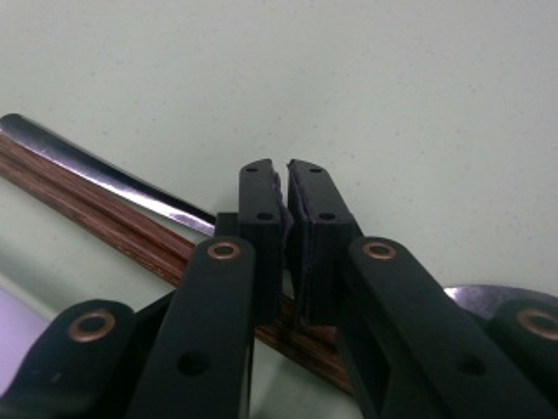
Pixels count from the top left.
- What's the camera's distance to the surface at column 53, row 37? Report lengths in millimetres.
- 137 millimetres
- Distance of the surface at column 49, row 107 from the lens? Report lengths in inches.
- 5.0 inches
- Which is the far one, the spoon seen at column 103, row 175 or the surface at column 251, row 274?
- The spoon seen at column 103, row 175
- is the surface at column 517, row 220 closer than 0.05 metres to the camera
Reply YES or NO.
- NO
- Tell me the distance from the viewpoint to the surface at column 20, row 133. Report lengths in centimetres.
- 12.0 centimetres
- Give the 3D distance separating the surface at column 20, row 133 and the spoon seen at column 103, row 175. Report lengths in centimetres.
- 3.4 centimetres
